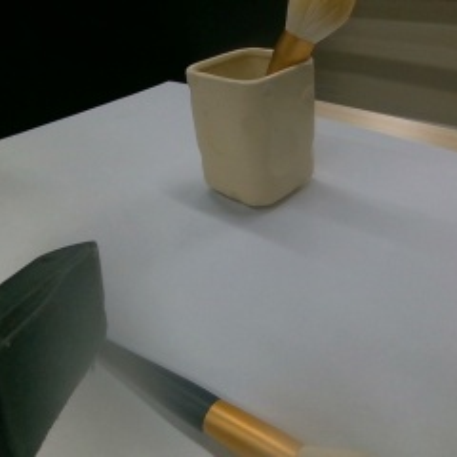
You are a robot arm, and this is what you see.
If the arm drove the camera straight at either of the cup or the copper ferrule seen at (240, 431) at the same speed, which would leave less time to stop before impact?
the copper ferrule
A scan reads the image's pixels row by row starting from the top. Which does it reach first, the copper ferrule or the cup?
the cup
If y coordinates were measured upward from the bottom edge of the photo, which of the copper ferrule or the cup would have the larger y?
the cup
